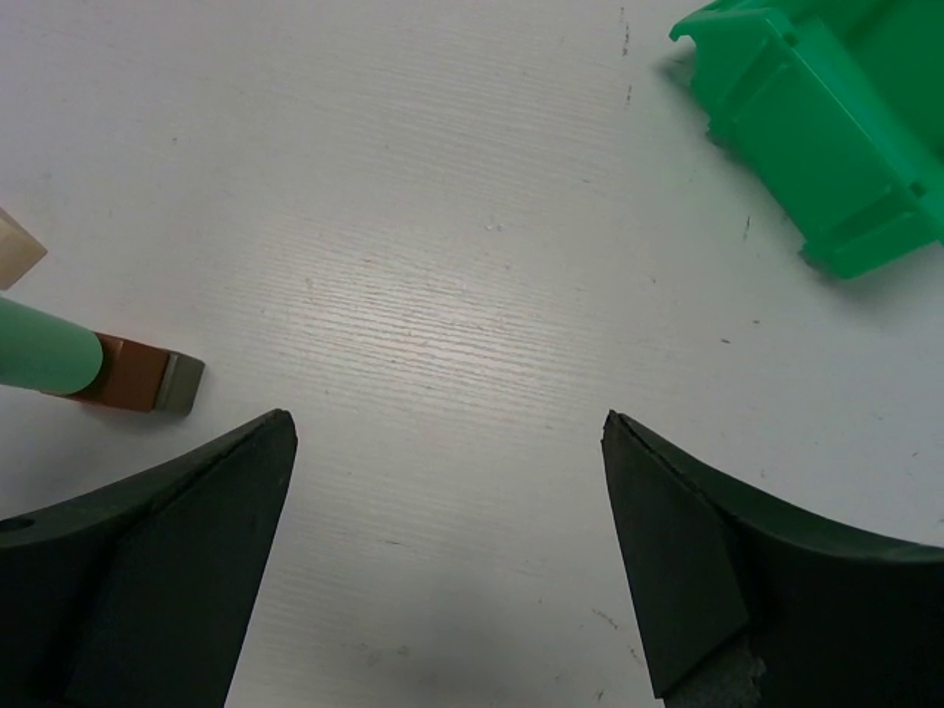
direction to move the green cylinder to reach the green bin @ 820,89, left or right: right
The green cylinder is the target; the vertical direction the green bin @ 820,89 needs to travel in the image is down.
